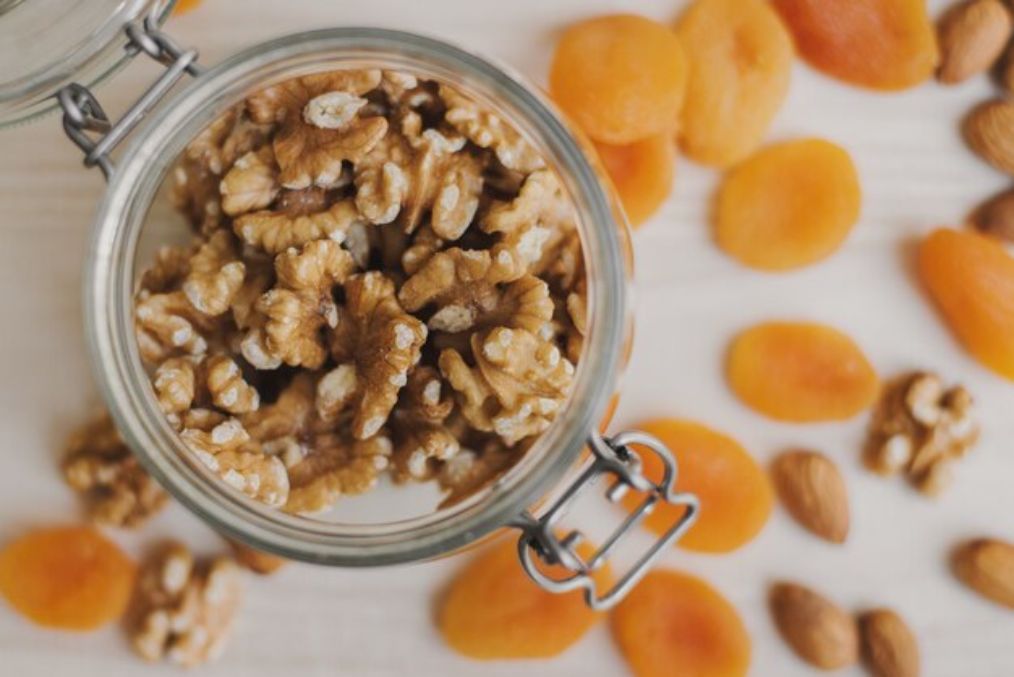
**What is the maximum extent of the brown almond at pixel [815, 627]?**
I'd say 26 mm.

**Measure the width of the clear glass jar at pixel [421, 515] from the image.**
Probably around 102 mm.

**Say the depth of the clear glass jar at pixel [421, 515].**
The clear glass jar at pixel [421, 515] sits about 313 mm away.

